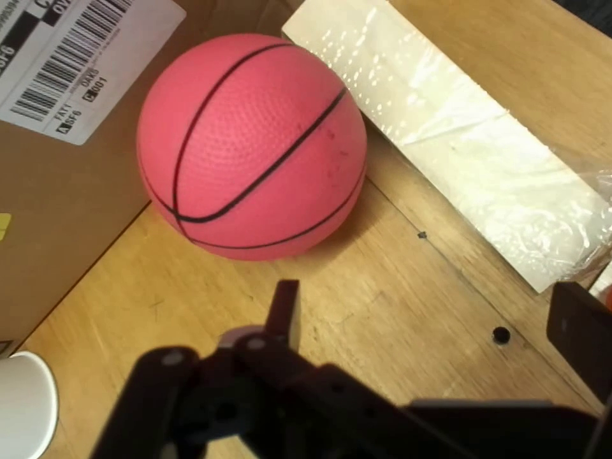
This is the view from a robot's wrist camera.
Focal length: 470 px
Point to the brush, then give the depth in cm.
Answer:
Not in this picture
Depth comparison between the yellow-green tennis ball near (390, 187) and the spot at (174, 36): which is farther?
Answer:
Not in this picture
Range to the spot at (325, 94)? Give it in cm. Just the number.
Answer:
20.7
At which pixel can you see any box, and how far away, in cm?
Answer:
(62, 190), 31.1 centimetres
